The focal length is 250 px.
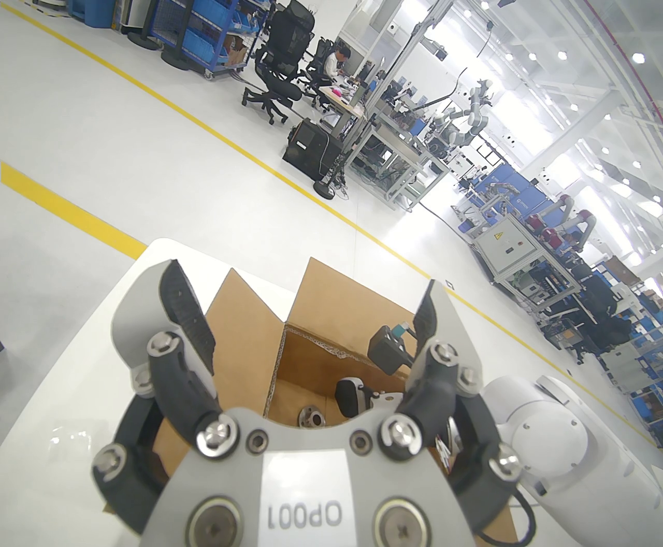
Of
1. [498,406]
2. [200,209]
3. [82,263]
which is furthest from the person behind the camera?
[200,209]

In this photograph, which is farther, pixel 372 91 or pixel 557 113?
pixel 557 113

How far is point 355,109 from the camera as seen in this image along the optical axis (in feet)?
8.871

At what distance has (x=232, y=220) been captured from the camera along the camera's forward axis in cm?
170.3

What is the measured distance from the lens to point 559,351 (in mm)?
4106

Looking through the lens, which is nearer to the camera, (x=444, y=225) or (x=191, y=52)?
(x=191, y=52)

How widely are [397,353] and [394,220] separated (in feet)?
11.402

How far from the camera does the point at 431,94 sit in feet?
15.332

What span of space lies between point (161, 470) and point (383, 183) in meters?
4.491

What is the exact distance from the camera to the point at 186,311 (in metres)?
0.105

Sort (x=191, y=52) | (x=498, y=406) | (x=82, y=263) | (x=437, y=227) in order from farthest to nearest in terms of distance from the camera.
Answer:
(x=437, y=227) > (x=191, y=52) > (x=82, y=263) > (x=498, y=406)

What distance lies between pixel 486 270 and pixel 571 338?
1.938 metres

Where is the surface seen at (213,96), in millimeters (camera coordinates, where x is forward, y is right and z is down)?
(2701, -1152, -1960)

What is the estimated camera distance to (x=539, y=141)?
5543mm

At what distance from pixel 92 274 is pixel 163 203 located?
0.609 meters

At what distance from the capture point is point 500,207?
484.8cm

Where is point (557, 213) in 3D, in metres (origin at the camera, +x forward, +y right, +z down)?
(4.240, 4.380, -1.046)

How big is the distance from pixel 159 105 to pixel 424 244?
3472 millimetres

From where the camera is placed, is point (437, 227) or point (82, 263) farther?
point (437, 227)

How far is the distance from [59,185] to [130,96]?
1244 millimetres

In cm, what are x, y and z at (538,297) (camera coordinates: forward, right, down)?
(430.4, 405.2, 47.4)

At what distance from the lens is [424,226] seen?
161.11 inches

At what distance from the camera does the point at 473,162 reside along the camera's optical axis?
227.08 inches
